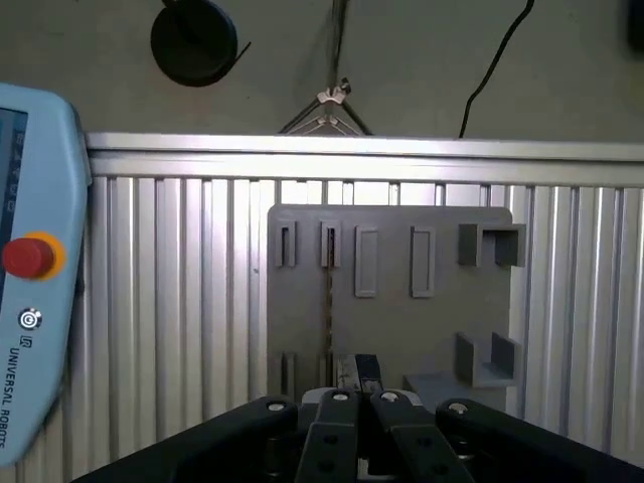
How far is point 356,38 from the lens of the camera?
1115 mm

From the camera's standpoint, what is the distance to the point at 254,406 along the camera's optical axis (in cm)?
10.9

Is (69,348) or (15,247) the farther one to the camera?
(69,348)

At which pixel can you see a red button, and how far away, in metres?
(31, 258), 0.280 metres

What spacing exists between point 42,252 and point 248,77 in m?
0.958

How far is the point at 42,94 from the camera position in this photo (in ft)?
0.959

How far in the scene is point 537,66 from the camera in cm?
112.9

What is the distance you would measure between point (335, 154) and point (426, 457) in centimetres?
28.0

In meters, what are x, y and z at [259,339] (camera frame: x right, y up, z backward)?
(-0.054, -0.080, -0.339)

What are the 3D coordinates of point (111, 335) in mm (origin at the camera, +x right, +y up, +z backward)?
(-181, -77, -338)

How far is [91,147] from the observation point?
32.7 cm

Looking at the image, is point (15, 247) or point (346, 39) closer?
point (15, 247)

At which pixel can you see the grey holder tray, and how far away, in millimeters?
(404, 333), 335 millimeters

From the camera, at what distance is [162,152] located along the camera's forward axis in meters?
0.333

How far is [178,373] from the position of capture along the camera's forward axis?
33.8 cm

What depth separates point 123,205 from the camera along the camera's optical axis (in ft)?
1.085

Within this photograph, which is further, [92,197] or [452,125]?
[452,125]

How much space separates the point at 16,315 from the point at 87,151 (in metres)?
0.140

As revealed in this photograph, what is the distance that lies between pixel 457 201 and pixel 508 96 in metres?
0.976
